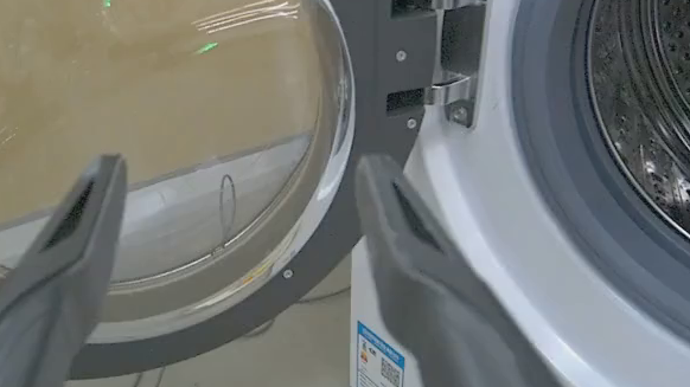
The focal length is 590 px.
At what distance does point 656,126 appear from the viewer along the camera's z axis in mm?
741

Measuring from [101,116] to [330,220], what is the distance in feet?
0.646

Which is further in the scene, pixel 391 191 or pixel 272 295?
pixel 272 295

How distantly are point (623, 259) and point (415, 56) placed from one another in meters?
0.198

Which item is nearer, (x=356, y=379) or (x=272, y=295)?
(x=272, y=295)

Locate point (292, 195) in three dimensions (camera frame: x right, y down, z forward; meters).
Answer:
(-0.036, 0.002, 0.389)

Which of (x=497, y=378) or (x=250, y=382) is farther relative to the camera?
(x=250, y=382)

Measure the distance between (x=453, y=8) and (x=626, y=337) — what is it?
26.5cm

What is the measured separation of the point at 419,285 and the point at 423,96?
1.275 ft

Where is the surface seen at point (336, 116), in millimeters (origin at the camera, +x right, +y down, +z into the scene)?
(-7, -51, 391)

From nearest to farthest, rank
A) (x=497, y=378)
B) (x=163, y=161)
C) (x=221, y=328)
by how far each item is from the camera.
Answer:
(x=497, y=378) → (x=163, y=161) → (x=221, y=328)

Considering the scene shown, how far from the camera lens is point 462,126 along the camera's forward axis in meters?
0.495

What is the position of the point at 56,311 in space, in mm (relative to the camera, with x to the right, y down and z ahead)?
(-38, 16, 73)

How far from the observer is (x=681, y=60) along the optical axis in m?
0.736

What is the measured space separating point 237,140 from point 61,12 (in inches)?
5.15

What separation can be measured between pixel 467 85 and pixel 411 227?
15.48 inches

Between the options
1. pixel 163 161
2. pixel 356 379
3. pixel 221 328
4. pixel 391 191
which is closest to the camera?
pixel 391 191

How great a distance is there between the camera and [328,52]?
14.72 inches

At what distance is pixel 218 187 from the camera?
369 mm

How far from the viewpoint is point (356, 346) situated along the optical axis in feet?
2.289

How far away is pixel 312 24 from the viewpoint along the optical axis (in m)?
0.362

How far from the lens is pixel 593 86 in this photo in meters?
0.470

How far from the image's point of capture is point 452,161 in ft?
1.690
